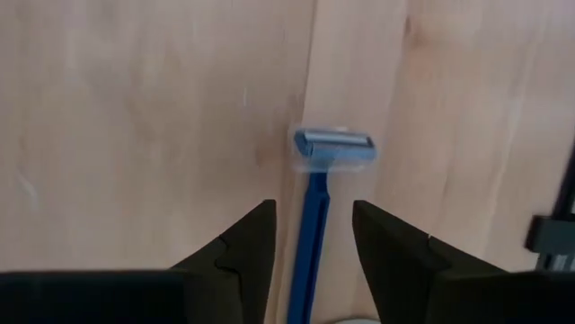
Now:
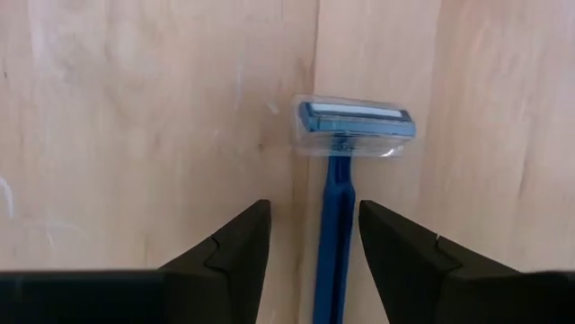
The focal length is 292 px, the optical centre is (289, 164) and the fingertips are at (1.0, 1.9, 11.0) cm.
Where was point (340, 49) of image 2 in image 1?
[324, 86]
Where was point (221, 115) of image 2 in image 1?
[227, 132]
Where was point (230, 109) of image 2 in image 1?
[235, 128]
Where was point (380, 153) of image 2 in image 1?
[350, 169]
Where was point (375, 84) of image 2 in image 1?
[347, 113]
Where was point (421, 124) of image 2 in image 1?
[379, 146]
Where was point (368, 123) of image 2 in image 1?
[345, 149]
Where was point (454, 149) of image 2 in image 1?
[400, 164]
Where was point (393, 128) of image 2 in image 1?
[361, 152]
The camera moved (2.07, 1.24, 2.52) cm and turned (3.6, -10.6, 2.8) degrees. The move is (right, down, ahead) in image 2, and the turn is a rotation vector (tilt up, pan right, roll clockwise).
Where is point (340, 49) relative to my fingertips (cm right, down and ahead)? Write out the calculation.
Same point in image 1: (324, 86)
Lens distortion: small
Without the rotation = (324, 86) rotated by (-3.6, 10.6, -2.8) degrees = (376, 100)
Disparity in y = 100 − 49 = 51 px
Pixels from centre = 100 − 164 = -64 px
Depth = (focal length × move down − pixels from centre × move ahead) ÷ disparity = (292 × 1.24 − (-64) × 2.52) ÷ 51 = (362.08 − (-161.28)) ÷ 51 = 523.36 ÷ 51 = 10.3 cm
Right of the camera = (x − centre x) × depth ÷ focal length = (340 − 289) × 10.3 ÷ 292 = 1.8 cm
Down from the camera = (y − centre y) × depth ÷ focal length = (49 − 164) × 10.3 ÷ 292 = -4.1 cm
From the fingertips = (right, down, depth) − fingertips = (1.8, -4.1, 10.3) − (1.0, 1.9, 11.0) = (0.8, -6.0, -0.7) cm
Would closing now pinch that exact spot? no
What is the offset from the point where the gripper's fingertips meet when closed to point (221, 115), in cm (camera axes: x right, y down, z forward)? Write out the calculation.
Same point in image 1: (227, 132)
Lens distortion: small
Without the rotation = (227, 132) rotated by (-3.6, 10.6, -2.8) degrees = (281, 153)
Disparity in x = 281 − 221 = 60 px
Pixels from centre = 281 − 289 = -8 px
Depth = (focal length × move right − pixels from centre × move ahead) ÷ disparity = (292 × 2.07 − (-8) × 2.52) ÷ 60 = (604.44 − (-20.16)) ÷ 60 = 624.6 ÷ 60 = 10.4 cm
Right of the camera = (x − centre x) × depth ÷ focal length = (221 − 289) × 10.4 ÷ 292 = -2.4 cm
Down from the camera = (y − centre y) × depth ÷ focal length = (115 − 164) × 10.4 ÷ 292 = -1.7 cm
From the fingertips = (right, down, depth) − fingertips = (-2.4, -1.7, 10.4) − (1.0, 1.9, 11.0) = (-3.4, -3.6, -0.6) cm
Would closing now pinch that exact spot? no
